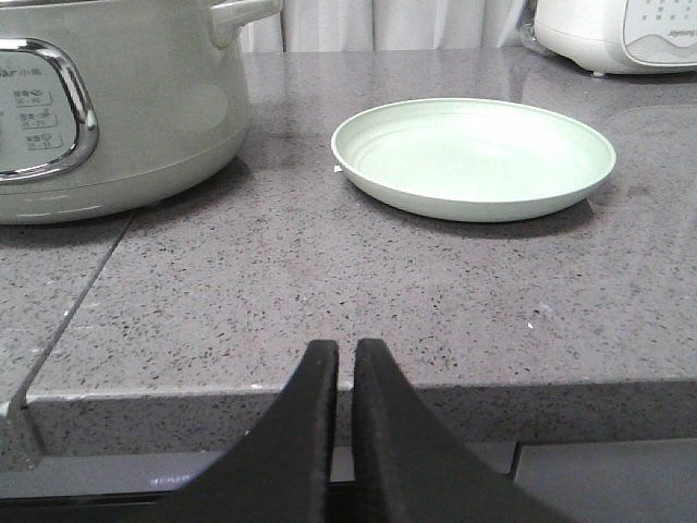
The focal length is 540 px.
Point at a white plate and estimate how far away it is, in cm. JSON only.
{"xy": [449, 158], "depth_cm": 42.3}
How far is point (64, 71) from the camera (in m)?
0.281
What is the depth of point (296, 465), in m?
0.071
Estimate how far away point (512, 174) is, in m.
0.396
